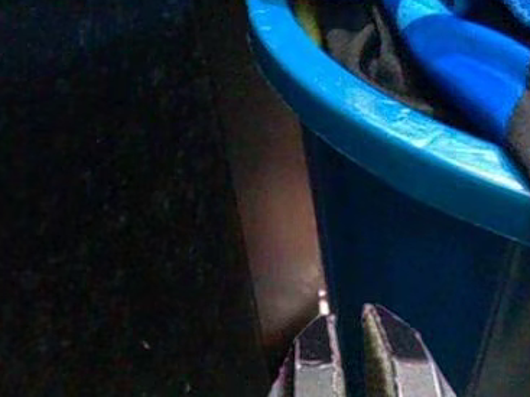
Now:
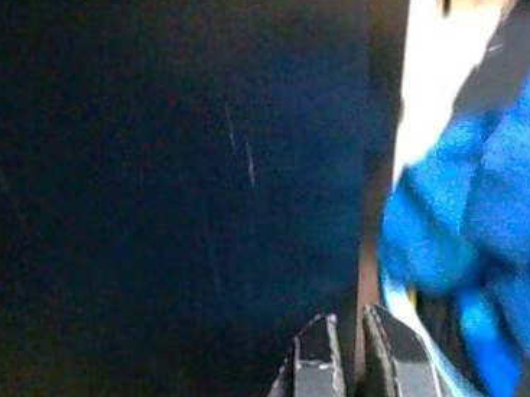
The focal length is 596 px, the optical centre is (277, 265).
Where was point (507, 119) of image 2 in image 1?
out of view
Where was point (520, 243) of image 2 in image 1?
out of view
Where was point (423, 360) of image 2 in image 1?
on the gripper
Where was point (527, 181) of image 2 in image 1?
out of view
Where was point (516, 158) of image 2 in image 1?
out of view
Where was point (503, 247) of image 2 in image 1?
out of view
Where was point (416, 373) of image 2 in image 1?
on the gripper
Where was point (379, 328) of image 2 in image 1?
on the gripper
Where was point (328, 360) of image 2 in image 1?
on the gripper
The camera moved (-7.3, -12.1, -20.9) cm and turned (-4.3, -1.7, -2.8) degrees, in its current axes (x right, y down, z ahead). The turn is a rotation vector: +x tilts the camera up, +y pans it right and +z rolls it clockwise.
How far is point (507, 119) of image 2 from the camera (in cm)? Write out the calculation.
In image 1: out of view, so can't triangulate
Estimated depth: about 39.0 cm
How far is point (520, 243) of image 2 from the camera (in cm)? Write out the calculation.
In image 1: out of view, so can't triangulate
Estimated depth: about 33.9 cm
